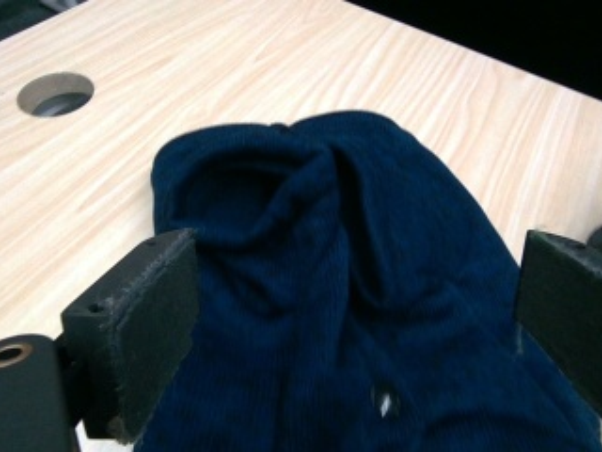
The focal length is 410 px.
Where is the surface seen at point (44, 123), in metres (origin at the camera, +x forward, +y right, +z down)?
(0.276, -0.170, -0.068)

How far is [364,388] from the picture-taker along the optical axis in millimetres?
175

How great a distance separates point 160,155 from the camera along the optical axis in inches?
9.74

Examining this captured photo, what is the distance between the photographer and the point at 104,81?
304 millimetres

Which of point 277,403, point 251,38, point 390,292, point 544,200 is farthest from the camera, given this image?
point 251,38

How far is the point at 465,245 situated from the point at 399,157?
6.8cm

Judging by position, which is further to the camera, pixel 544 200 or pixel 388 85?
pixel 388 85

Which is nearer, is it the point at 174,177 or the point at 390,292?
the point at 390,292

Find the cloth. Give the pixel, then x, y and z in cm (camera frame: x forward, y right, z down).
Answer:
(347, 283), at (19.5, 2.2, 2.8)

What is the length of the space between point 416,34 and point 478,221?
21.8 centimetres

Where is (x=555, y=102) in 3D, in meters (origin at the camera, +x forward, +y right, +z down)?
(0.320, 0.208, -0.101)

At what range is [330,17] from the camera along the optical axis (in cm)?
37.3

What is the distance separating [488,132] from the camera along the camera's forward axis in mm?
295

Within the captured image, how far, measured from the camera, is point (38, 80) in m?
0.301

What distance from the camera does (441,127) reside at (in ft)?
0.970

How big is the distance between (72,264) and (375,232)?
159mm

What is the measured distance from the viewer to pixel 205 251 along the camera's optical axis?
0.209 m

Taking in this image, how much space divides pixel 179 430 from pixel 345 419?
0.222 feet
